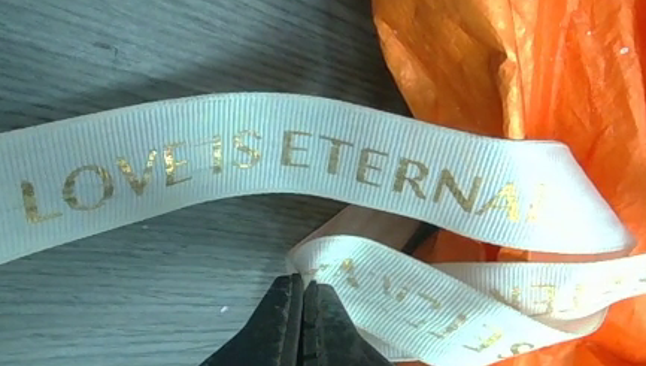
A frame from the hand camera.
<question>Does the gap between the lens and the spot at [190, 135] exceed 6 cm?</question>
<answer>Yes.</answer>
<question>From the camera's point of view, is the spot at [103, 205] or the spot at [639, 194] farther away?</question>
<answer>spot at [639, 194]</answer>
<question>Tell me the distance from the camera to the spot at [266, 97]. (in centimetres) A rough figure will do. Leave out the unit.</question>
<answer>14</answer>
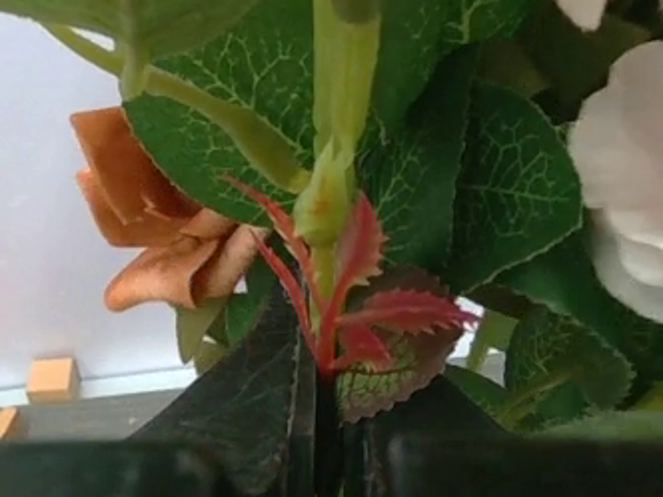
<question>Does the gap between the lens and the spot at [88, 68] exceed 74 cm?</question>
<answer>No.</answer>
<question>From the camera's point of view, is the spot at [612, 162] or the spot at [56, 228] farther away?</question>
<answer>spot at [56, 228]</answer>
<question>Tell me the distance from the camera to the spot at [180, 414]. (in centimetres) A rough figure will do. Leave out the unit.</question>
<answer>9</answer>
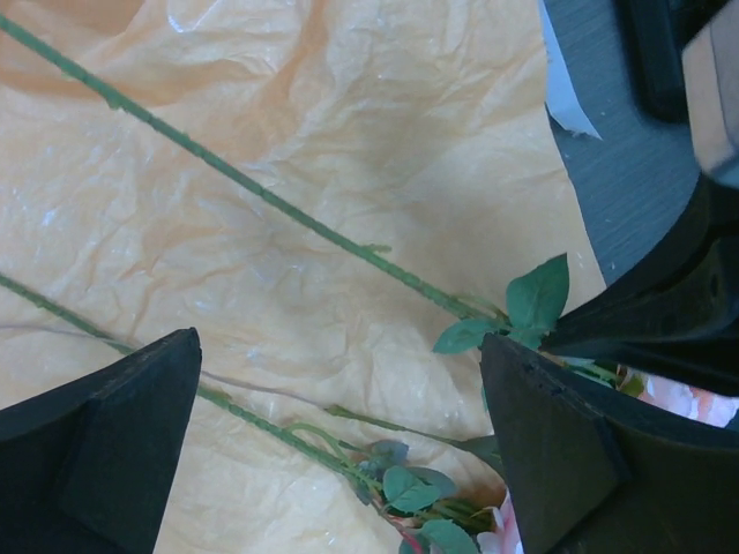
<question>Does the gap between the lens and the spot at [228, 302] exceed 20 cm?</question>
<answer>Yes.</answer>
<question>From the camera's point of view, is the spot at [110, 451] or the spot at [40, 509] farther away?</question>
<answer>spot at [110, 451]</answer>
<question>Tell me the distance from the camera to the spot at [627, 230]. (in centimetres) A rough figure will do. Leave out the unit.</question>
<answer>37</answer>
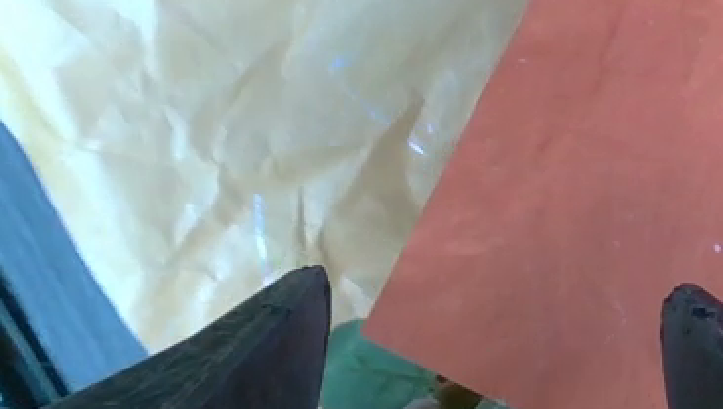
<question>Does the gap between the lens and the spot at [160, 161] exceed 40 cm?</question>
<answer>No.</answer>
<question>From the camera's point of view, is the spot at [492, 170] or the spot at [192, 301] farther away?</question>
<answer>spot at [192, 301]</answer>
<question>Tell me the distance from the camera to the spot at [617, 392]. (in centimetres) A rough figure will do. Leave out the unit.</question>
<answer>17</answer>
